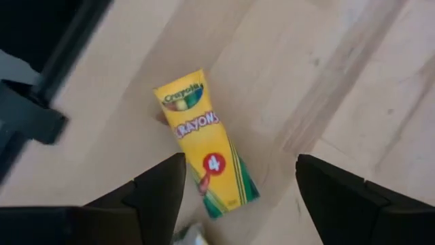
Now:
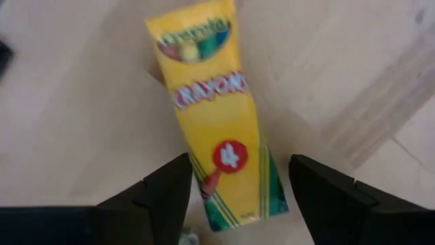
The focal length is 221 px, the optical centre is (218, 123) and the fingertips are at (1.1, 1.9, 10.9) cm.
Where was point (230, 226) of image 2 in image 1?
[222, 212]
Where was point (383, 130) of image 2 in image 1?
[313, 133]
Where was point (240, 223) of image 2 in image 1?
[228, 209]
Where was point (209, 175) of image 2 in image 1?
[202, 178]
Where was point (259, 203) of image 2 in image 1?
[239, 194]
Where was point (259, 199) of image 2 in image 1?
[238, 191]
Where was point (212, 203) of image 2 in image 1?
[208, 198]
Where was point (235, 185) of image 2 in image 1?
[220, 183]
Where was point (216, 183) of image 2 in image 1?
[208, 183]
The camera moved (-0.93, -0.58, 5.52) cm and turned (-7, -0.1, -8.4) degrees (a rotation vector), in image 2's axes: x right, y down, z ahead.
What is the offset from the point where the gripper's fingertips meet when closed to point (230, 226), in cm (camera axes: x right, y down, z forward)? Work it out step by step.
Match in image 1: (222, 212)
Lens distortion: small
Without the rotation = (222, 212) rotated by (7, 0.1, 8.4) degrees = (212, 182)
Disparity in y = 182 - 226 = -44 px
Pixels from centre = 182 - 123 = 59 px
Depth = (focal length * move down - pixels from centre * move ahead) / disparity = (221 * (-0.58) - 59 * 5.52) / (-44) = (-128.18 - 325.68) / (-44) = -453.86 / (-44) = 10.3 cm
Right of the camera = (x - centre x) * depth / focal length = (230 - 218) * 10.3 / 221 = 0.6 cm
Down from the camera = (y - centre y) * depth / focal length = (226 - 123) * 10.3 / 221 = 4.8 cm
From the fingertips = (right, down, depth) - fingertips = (0.6, 4.8, 10.3) - (1.1, 1.9, 10.9) = (-0.5, 2.9, -0.6) cm
If I closed now, would that point be between the fingertips? no
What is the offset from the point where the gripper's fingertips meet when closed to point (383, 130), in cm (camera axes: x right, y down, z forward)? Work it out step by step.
Match in image 1: (313, 133)
Lens distortion: small
Without the rotation = (313, 133) rotated by (7, 0.1, 8.4) degrees = (313, 120)
Disparity in x = 313 - 383 = -70 px
Pixels from centre = 313 - 218 = 95 px
Depth = (focal length * move right - pixels from centre * move ahead) / disparity = (221 * (-0.93) - 95 * 5.52) / (-70) = (-205.53 - 524.4) / (-70) = -729.93 / (-70) = 10.4 cm
Right of the camera = (x - centre x) * depth / focal length = (383 - 218) * 10.4 / 221 = 7.8 cm
Down from the camera = (y - centre y) * depth / focal length = (130 - 123) * 10.4 / 221 = 0.3 cm
From the fingertips = (right, down, depth) - fingertips = (7.8, 0.3, 10.4) - (1.1, 1.9, 10.9) = (6.7, -1.6, -0.5) cm
If I closed now, would that point be between the fingertips? no
